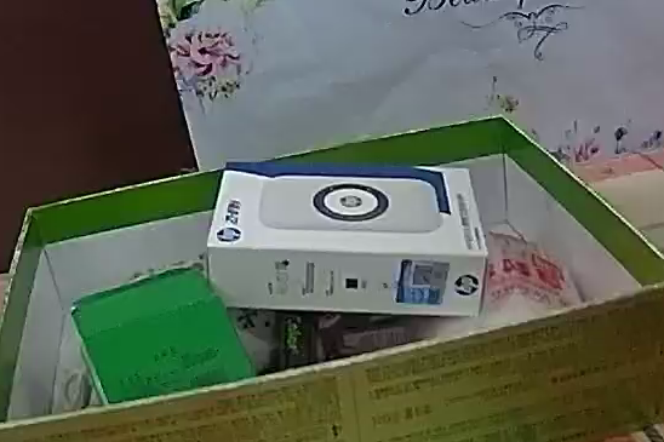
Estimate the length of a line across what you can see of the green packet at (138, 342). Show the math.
Real span ≈ 6.1 cm
Opposite edges: (83, 358), (231, 318)
Apparent span = sqrt((231 - 83)^2 + (358 - 318)^2) = 153 px
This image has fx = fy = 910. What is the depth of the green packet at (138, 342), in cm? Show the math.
Distance = focal length * real span / apparent span = 910 * 6.1 / 153 = 36.3 cm
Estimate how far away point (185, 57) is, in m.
0.561
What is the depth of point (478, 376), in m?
0.319
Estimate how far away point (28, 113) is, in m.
0.579
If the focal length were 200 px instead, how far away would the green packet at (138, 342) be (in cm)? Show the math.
Distance = focal length * real span / apparent span = 200 * 6.1 / 153 = 8.0 cm
